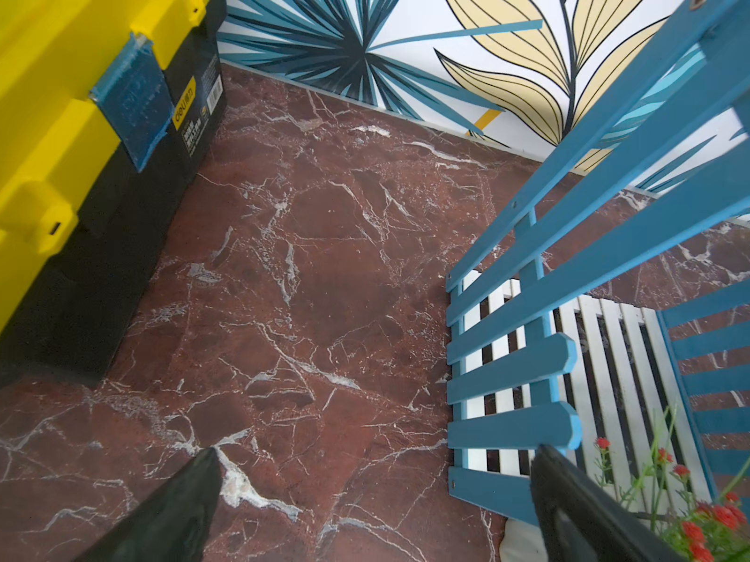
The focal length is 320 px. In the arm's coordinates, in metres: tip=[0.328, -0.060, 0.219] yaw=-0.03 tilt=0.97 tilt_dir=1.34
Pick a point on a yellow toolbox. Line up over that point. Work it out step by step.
Yellow toolbox: at (25, 147)
Going straight down, the gripper lands at: (310, 454)
Error right in the image ≈ -0.166 m
Error up in the image ≈ 0.129 m
Image right, in the arm's axes = (cos(yaw), sin(yaw)) = (cos(-0.03), sin(-0.03)) = (1.000, -0.030)
Image up, in the arm's axes = (-sin(yaw), cos(yaw)) = (0.030, 1.000)
Move = error right × image right + error up × image up = -0.166 × (1.000, -0.030) + 0.129 × (0.030, 1.000) = (-0.162, 0.134) m
New position = tip + move = (0.328, -0.060) + (-0.162, 0.134) = (0.166, 0.074) m
Distance to move = √((-0.162)² + 0.134²) = 0.210 m
Lined up before the move (within 0.02 m)? 0.210 ≥ 0.02, so no
